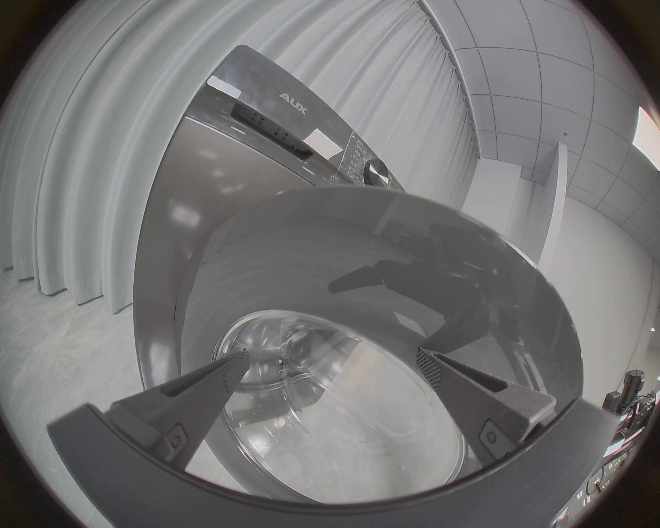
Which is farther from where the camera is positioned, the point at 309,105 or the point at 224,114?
the point at 309,105

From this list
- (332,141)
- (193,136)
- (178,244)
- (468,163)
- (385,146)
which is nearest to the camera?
(193,136)

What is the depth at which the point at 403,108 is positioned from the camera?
2.880ft

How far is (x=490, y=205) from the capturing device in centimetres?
192.0

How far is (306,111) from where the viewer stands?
197 mm

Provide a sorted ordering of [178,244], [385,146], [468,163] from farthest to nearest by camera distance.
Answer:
[468,163] > [385,146] > [178,244]

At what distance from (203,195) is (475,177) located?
3344 millimetres

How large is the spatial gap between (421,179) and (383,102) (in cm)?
70.1

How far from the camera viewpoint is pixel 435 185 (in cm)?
144.6

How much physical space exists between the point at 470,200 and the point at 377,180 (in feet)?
9.167

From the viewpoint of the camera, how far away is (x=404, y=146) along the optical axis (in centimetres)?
101.6

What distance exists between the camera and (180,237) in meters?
0.182

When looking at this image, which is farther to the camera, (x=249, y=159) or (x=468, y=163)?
(x=468, y=163)

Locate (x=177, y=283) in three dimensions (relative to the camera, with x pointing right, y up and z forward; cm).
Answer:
(-20.6, -2.7, 19.5)

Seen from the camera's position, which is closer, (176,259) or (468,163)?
(176,259)

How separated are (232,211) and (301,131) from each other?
0.141 m

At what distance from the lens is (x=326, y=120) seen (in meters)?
0.219

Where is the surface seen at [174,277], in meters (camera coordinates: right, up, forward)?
(-0.207, -0.018, 0.191)

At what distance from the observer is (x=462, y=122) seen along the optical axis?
1.411 metres

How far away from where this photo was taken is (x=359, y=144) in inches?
10.67

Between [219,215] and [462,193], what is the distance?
2857 mm

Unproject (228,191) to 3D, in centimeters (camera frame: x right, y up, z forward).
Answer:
(-12.6, 9.0, 19.6)

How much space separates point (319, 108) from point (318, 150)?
0.215 feet
